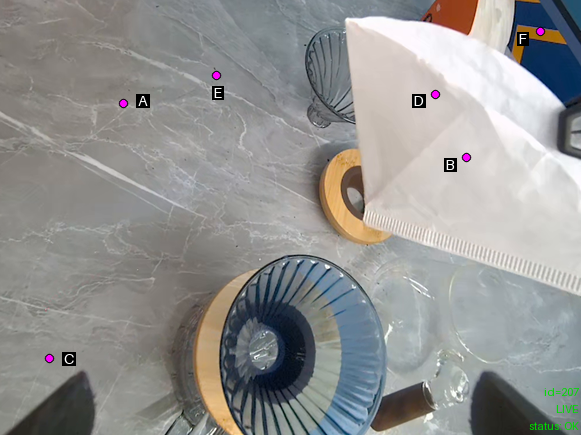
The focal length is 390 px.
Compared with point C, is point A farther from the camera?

yes

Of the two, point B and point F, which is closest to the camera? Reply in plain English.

The closer one is point B.

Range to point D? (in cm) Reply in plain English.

15.4 cm from the camera.

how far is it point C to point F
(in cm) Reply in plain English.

Around 83.7 cm, point to point.

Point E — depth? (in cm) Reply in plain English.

Roughly 42.1 cm from the viewpoint.

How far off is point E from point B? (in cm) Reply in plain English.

It's about 32.9 cm.

